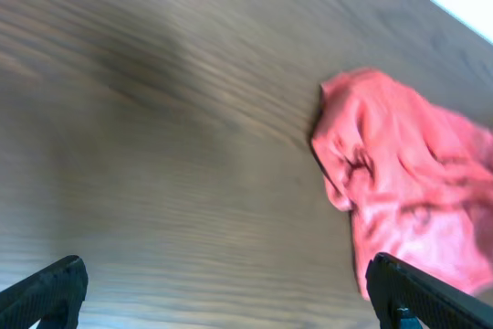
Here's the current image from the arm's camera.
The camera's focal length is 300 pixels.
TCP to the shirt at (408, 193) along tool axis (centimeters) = 25.6
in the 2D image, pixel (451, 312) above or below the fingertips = below
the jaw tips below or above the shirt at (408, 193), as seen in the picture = below
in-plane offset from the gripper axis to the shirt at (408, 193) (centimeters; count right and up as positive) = (23.4, -12.8)
